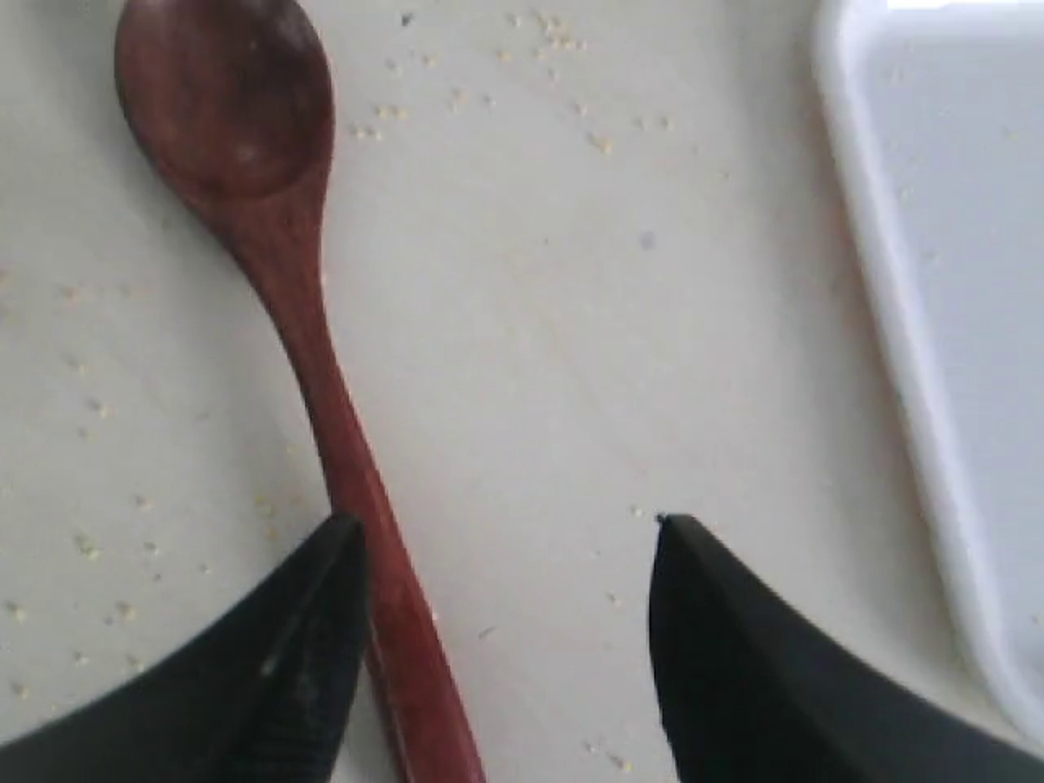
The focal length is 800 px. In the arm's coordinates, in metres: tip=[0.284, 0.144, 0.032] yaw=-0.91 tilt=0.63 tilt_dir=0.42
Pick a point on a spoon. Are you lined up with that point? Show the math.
Spoon: at (222, 82)
Going straight down, the gripper lands at: (471, 567)
Offset right in the image ≈ -0.056 m
Offset up in the image ≈ 0.093 m
Image right, in the arm's axes = (cos(yaw), sin(yaw)) = (cos(-0.91), sin(-0.91)) = (0.614, -0.790)
Image up, in the arm's axes = (-sin(yaw), cos(yaw)) = (0.790, 0.614)
Move = offset right × image right + offset up × image up = -0.056 × (0.614, -0.790) + 0.093 × (0.790, 0.614) = (0.039, 0.101) m
Target = tip + move = (0.284, 0.144) + (0.039, 0.101) = (0.323, 0.245) m
Length of the move = √(0.039² + 0.101²) = 0.108 m
Lined up (within 0.02 m)? 0.108 ≥ 0.02, so no
